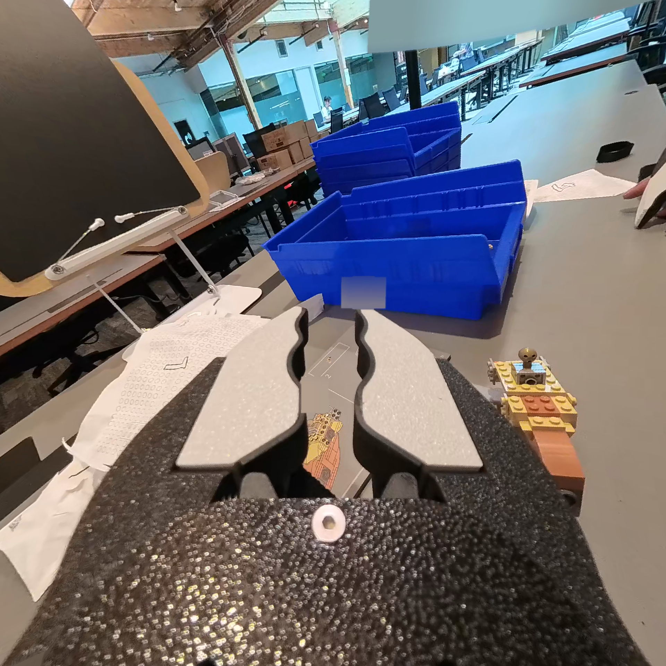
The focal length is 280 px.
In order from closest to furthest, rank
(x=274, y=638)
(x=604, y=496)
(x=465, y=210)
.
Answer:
(x=274, y=638) < (x=604, y=496) < (x=465, y=210)

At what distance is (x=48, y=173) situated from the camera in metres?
0.374

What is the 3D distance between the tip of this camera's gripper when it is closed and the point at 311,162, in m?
2.513

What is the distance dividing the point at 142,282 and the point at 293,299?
146.8 centimetres

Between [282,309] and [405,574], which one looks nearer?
[405,574]

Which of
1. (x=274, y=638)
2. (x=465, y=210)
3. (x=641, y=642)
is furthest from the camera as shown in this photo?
(x=465, y=210)

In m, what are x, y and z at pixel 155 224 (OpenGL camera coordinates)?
(-0.277, 0.169, -0.435)

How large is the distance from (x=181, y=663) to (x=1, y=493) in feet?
1.529

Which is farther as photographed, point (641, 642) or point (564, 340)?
point (564, 340)

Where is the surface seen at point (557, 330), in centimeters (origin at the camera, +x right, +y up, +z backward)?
(21.2, 0.2, -26.4)

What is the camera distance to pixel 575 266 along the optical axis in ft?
1.058

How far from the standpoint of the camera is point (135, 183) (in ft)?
1.422

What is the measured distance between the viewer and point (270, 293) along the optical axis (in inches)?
19.63

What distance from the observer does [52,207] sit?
0.377 m

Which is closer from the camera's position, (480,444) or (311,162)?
(480,444)

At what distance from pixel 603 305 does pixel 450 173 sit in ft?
0.830

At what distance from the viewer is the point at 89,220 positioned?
40.1cm

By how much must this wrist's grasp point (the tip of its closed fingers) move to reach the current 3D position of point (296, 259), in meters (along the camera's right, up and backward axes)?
(-0.048, 0.087, -0.230)

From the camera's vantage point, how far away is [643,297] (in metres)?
0.264

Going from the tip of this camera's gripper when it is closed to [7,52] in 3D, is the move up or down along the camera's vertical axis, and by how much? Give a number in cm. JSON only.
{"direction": "up", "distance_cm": 34.6}

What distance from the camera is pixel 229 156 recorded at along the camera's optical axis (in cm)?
263.8

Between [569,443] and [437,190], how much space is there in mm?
381

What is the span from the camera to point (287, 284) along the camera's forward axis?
50.9 cm

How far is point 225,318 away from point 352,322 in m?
0.185

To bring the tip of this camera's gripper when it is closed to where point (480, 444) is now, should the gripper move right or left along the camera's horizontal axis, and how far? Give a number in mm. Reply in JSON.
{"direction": "right", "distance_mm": 36}

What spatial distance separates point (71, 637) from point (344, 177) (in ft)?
2.575

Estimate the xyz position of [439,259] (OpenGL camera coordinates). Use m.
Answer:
(0.102, 0.070, -0.268)
